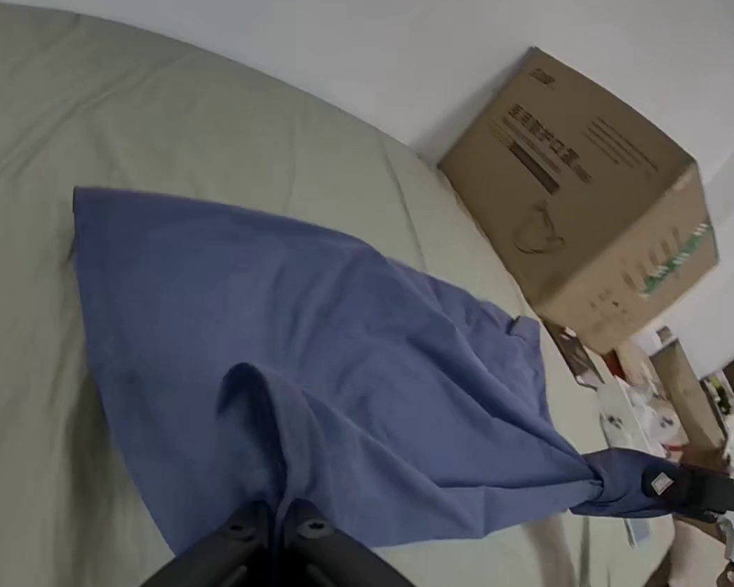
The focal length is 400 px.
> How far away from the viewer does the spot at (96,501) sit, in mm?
143 mm
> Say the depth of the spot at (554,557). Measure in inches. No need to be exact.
14 in
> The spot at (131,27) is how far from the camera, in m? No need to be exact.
0.65 m
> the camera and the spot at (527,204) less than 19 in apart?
no
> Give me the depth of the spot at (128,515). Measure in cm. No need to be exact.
15 cm
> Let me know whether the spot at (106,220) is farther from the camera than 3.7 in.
yes
